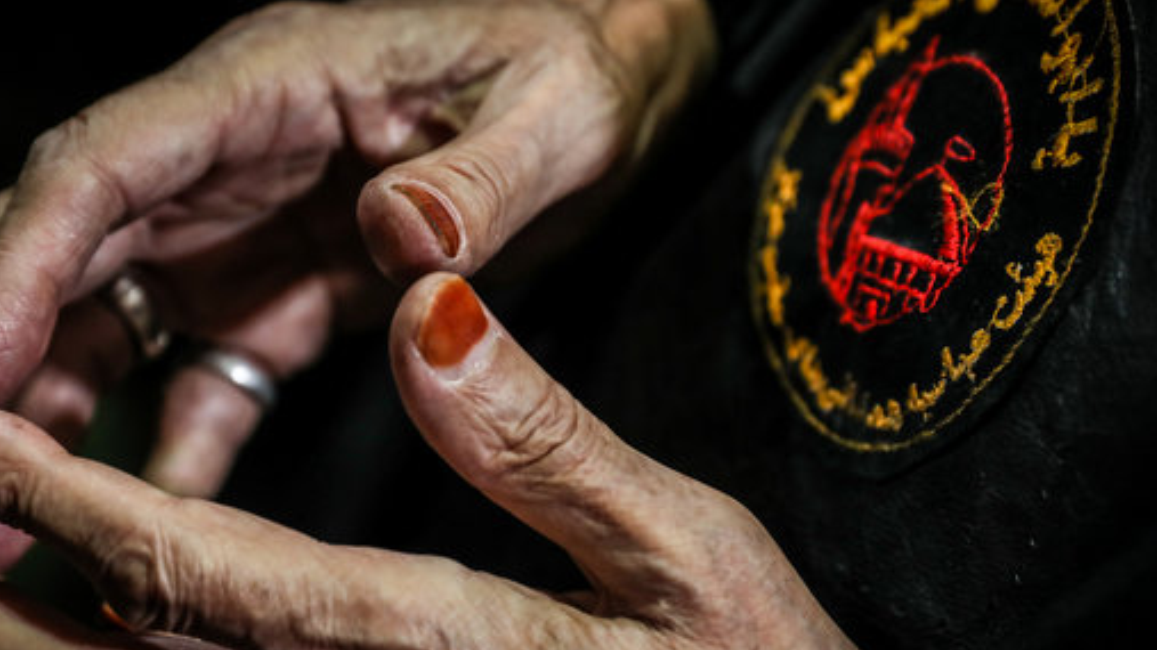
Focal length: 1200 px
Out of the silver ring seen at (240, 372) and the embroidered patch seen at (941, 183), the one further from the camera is the silver ring.
